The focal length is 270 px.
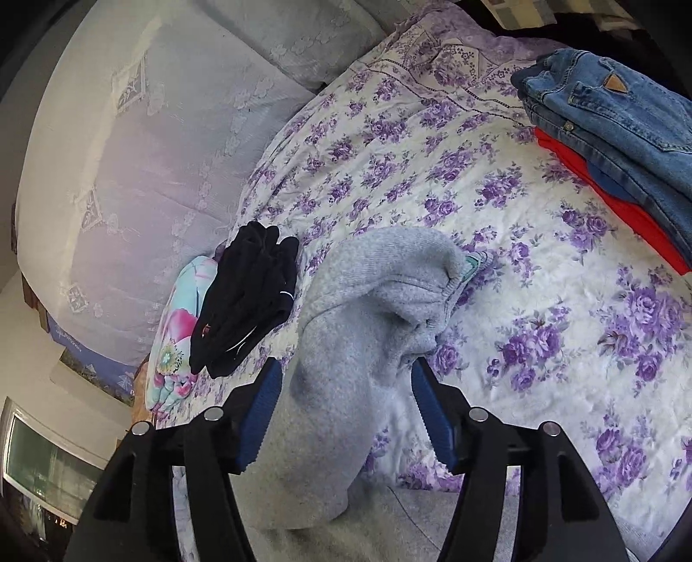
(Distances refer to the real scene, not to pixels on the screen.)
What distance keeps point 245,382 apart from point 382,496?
308 millimetres

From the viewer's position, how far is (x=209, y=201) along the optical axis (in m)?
0.665

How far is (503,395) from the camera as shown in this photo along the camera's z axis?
0.139 meters

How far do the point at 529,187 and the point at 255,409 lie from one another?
270 mm

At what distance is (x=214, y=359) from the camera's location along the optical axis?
0.436 metres

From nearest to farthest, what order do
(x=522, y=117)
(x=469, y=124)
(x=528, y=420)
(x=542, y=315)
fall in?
(x=528, y=420)
(x=542, y=315)
(x=522, y=117)
(x=469, y=124)

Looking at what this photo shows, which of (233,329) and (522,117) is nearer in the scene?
(522,117)

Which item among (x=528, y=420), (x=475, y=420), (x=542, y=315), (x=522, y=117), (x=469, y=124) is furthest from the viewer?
(x=469, y=124)

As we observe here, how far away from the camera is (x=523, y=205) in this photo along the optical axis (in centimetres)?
19.0

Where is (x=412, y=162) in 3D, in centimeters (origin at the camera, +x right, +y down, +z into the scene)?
(10.0, -20.6, 36.9)

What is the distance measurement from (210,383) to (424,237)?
0.540 m

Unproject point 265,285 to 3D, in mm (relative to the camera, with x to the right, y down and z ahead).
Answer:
(-124, -13, 386)

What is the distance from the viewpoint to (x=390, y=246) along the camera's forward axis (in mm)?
135

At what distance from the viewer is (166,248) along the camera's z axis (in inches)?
28.51

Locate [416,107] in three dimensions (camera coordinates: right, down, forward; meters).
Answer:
(0.127, -0.348, 0.392)

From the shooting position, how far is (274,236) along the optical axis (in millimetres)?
469

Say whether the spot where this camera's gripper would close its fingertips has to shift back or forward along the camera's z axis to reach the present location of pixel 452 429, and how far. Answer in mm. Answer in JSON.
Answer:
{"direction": "back", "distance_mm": 61}

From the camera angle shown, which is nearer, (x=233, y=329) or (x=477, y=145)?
(x=477, y=145)

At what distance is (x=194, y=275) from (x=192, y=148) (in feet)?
1.247

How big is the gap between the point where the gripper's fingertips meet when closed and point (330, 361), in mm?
11

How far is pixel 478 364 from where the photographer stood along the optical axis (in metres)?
0.164

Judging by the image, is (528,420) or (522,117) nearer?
(528,420)

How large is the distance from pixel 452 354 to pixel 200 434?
0.563 feet

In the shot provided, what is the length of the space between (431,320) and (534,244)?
107 millimetres

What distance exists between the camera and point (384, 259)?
0.134 meters

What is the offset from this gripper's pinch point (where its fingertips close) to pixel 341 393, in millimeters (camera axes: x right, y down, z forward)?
(-4, 15, 2)

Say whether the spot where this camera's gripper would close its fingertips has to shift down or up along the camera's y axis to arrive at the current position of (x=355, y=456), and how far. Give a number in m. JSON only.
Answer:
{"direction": "down", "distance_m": 0.059}
